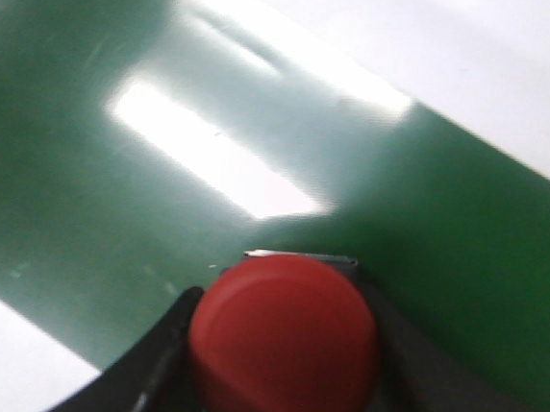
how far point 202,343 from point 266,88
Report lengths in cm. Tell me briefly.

~12.0 centimetres

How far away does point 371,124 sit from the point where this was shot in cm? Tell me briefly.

Roughly 18.0 centimetres from the viewpoint.

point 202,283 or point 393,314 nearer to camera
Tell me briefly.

Point 393,314 is the nearer one.

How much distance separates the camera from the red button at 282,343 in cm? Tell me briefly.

8.6 centimetres from the camera.

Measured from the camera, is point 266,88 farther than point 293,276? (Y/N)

Y

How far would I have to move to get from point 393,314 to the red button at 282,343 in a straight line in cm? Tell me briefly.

About 2.7 centimetres, straight-line.

